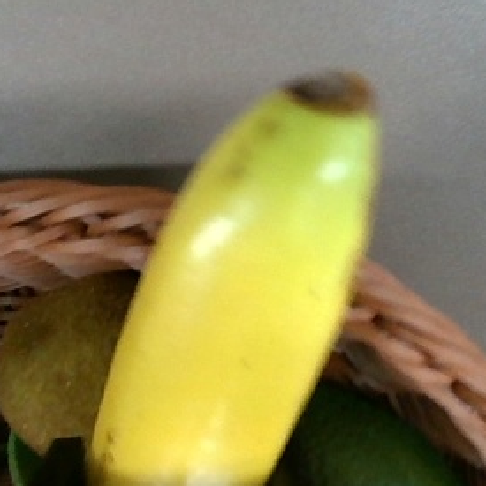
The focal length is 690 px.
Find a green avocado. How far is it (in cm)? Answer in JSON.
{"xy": [384, 458], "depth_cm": 16.3}
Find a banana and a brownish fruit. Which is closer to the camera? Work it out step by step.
Banana: pixel (225, 361), depth ≈ 12.2 cm
Brownish fruit: pixel (59, 361), depth ≈ 17.0 cm
Comparison: 12.2 < 17.0
Answer: banana
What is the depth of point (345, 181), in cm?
11.3
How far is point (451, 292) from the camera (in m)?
0.217
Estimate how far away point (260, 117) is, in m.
0.119
